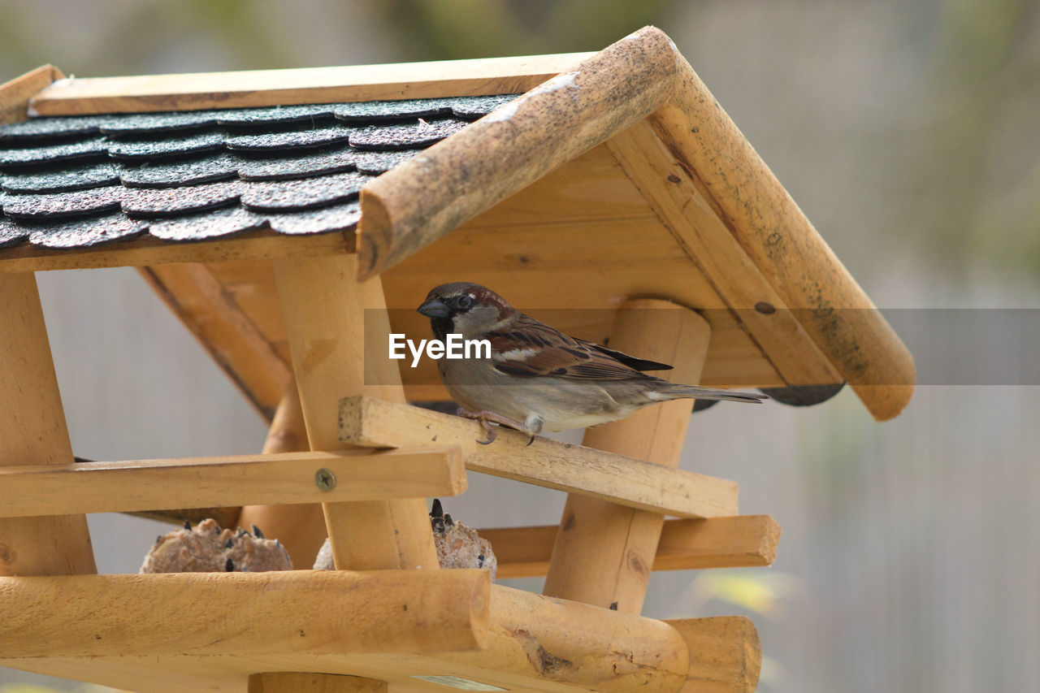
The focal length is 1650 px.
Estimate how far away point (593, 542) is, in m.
0.72
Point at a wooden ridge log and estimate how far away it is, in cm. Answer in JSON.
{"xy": [301, 86], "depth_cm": 67.4}
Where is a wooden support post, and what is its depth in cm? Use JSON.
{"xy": [650, 436], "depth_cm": 74.5}
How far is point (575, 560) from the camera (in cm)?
71.8
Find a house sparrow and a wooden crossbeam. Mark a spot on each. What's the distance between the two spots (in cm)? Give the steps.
House sparrow: at (543, 370), depth ≈ 63.3 cm
Wooden crossbeam: at (539, 459), depth ≈ 61.1 cm
Offset across the image ≈ 3.3 cm
Depth offset = 63.3 - 61.1 = 2.2 cm
Straight-line distance = √(offset across the image² + depth offset²) = √(3.3² + 2.2²) = 4.0 cm
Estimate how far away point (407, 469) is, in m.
0.54
